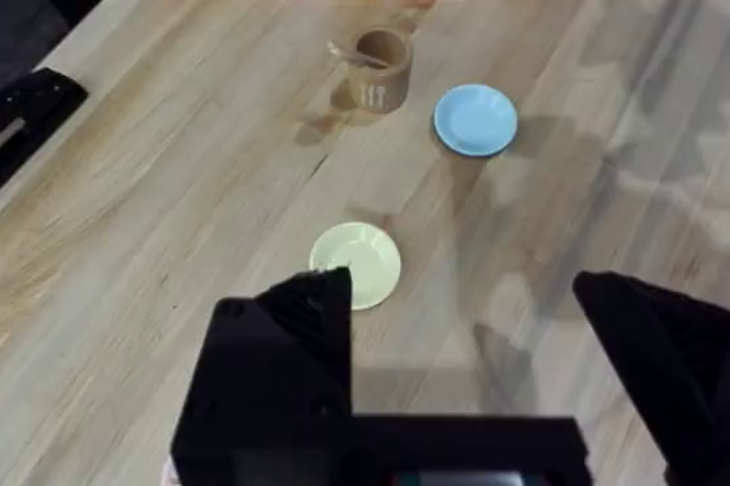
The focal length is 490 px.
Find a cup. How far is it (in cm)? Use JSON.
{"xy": [376, 83], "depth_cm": 44.7}
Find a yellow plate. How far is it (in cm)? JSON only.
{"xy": [354, 247], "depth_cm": 43.7}
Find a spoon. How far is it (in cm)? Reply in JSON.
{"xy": [354, 58], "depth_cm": 44.3}
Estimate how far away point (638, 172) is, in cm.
46.3
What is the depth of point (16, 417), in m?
0.398
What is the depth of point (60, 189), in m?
0.465
